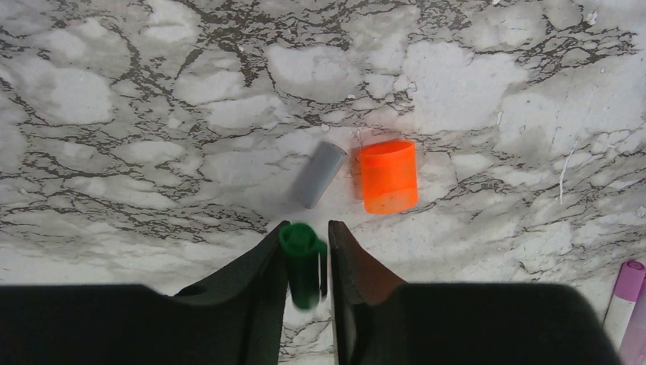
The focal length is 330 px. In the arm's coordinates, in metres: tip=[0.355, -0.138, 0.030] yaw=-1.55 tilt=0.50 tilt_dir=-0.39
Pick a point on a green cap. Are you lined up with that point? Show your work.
Green cap: pixel (303, 251)
Where the gripper would land: (309, 227)
Gap right in the picture: about -0.007 m
Gap up in the picture: about 0.004 m
Picture right, in the arm's axes = (cos(yaw), sin(yaw)) = (cos(-1.55), sin(-1.55)) = (0.021, -1.000)
Picture up, in the arm's axes = (-sin(yaw), cos(yaw)) = (1.000, 0.021)
Move = gap right * picture right + gap up * picture up = -0.007 * (0.021, -1.000) + 0.004 * (1.000, 0.021) = (0.004, 0.007) m
Goal = tip + move = (0.355, -0.138) + (0.004, 0.007) = (0.359, -0.131) m
Distance to move = sqrt(0.004^2 + 0.007^2) = 0.008 m
Lined up (within 0.02 m)? 0.008 < 0.02, so yes
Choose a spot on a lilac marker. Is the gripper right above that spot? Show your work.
Lilac marker: pixel (629, 285)
Where the gripper would land: (309, 227)
Gap right in the picture: about 0.238 m
Gap up in the picture: about -0.087 m
Picture right, in the arm's axes = (cos(yaw), sin(yaw)) = (cos(-1.55), sin(-1.55)) = (0.021, -1.000)
Picture up, in the arm's axes = (-sin(yaw), cos(yaw)) = (1.000, 0.021)
Move = gap right * picture right + gap up * picture up = 0.238 * (0.021, -1.000) + (-0.087) * (1.000, 0.021) = (-0.082, -0.240) m
Goal = tip + move = (0.355, -0.138) + (-0.082, -0.240) = (0.273, -0.378) m
Distance to move = sqrt((-0.082)^2 + (-0.240)^2) = 0.254 m
Lined up (within 0.02 m)? 0.254 >= 0.02, so no
